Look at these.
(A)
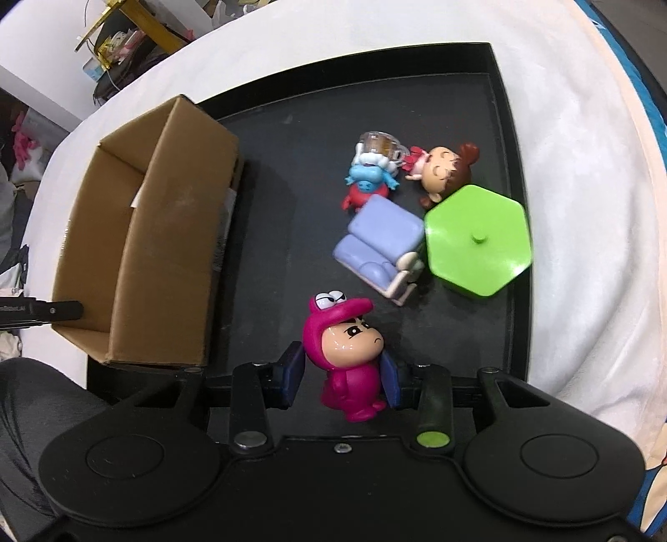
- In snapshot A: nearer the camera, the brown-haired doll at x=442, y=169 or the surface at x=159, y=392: the surface at x=159, y=392
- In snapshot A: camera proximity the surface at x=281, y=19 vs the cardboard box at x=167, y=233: the cardboard box at x=167, y=233
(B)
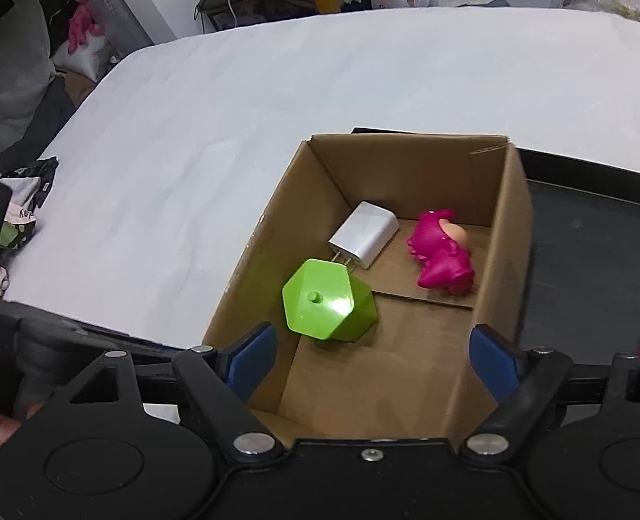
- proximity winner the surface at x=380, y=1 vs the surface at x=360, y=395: the surface at x=360, y=395
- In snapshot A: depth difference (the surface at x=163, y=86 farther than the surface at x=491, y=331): 29.4 cm
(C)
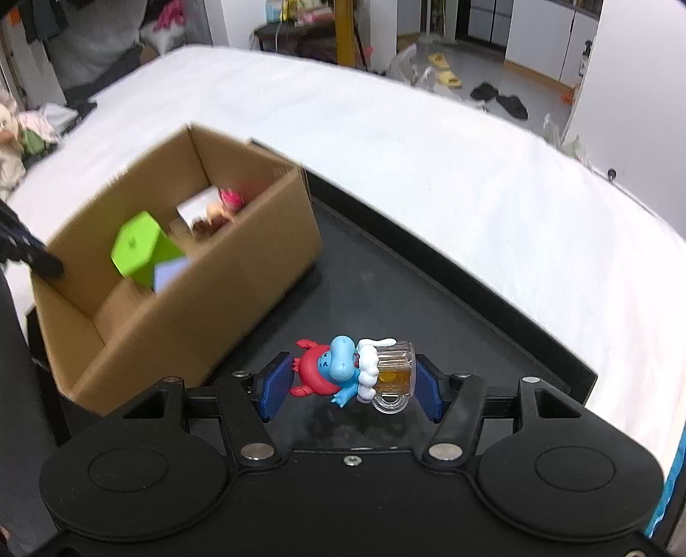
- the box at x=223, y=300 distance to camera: 18.7 cm
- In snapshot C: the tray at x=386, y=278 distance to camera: 25.7 cm
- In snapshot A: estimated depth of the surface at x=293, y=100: 27.9 cm
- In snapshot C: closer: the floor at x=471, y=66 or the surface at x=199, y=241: the surface at x=199, y=241
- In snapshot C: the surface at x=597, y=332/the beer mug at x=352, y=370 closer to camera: the beer mug at x=352, y=370
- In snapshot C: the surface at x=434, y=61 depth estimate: 171.0 cm
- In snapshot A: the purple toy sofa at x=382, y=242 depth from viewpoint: 17.1 cm
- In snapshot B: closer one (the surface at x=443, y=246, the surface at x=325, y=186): the surface at x=443, y=246
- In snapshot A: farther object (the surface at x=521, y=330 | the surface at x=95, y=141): the surface at x=95, y=141
